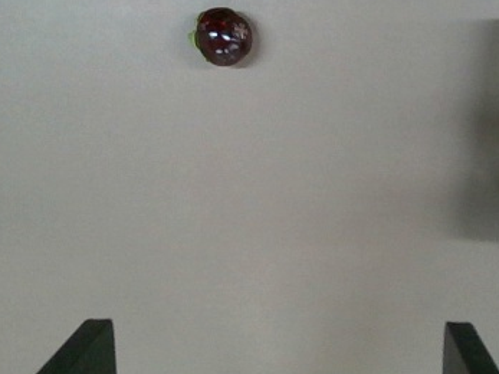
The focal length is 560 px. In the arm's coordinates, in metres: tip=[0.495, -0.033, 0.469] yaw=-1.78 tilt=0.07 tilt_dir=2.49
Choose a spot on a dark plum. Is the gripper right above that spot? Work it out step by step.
Dark plum: at (220, 36)
Where the gripper would land: (317, 131)
Gap right in the image ≈ -0.094 m
Gap up in the image ≈ 0.107 m
Image right, in the arm's axes = (cos(yaw), sin(yaw)) = (cos(-1.78), sin(-1.78)) = (-0.208, -0.978)
Image up, in the arm's axes = (-sin(yaw), cos(yaw)) = (0.978, -0.208)
Move = gap right × image right + gap up × image up = -0.094 × (-0.208, -0.978) + 0.107 × (0.978, -0.208) = (0.124, 0.070) m
Goal = tip + move = (0.495, -0.033) + (0.124, 0.070) = (0.619, 0.037) m
Length of the move = √(0.124² + 0.070²) = 0.142 m
Lined up (within 0.02 m)? 0.142 ≥ 0.02, so no
